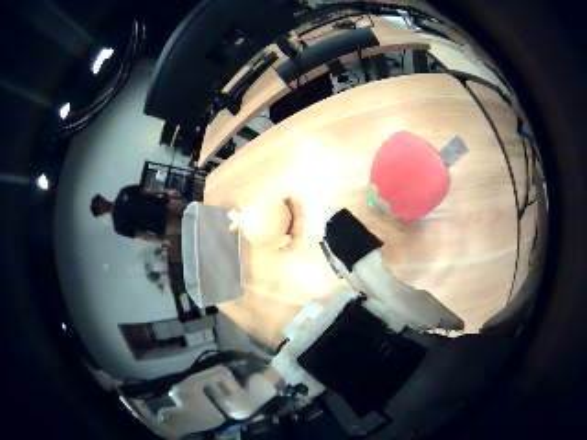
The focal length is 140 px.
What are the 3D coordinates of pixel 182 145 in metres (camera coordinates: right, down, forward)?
(-2.384, -1.522, 2.224)

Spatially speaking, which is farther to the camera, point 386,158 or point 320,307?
point 320,307

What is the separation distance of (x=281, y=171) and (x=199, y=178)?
2.852 m

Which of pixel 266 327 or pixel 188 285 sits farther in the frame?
pixel 188 285

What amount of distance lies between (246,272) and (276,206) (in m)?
0.290

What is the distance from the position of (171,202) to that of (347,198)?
69.07 inches

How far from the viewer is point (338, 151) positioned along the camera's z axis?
28.3cm

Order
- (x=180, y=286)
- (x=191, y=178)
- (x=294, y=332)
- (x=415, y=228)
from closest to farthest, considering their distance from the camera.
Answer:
(x=415, y=228) → (x=294, y=332) → (x=180, y=286) → (x=191, y=178)

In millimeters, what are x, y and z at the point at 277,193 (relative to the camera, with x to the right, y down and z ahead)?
(-44, -65, 382)

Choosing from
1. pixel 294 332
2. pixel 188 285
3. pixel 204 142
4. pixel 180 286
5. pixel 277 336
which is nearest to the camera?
pixel 294 332

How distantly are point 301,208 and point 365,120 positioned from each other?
255 millimetres

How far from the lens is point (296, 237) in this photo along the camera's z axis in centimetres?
33.3

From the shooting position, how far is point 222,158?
6.614 ft

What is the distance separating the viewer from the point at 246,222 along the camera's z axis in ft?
0.964

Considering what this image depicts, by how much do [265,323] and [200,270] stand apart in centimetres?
26.7

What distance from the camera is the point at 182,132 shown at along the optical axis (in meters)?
1.835

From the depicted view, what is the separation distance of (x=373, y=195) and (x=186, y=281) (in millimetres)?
711

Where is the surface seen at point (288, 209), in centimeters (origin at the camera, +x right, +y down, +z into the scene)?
(-1.1, -1.5, 31.8)

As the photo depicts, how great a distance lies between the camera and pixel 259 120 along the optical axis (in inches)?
72.16

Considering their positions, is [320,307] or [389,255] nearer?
[389,255]

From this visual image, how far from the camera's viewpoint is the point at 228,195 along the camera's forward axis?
56.0 centimetres

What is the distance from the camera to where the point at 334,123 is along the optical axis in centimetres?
28.9

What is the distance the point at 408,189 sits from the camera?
144 mm
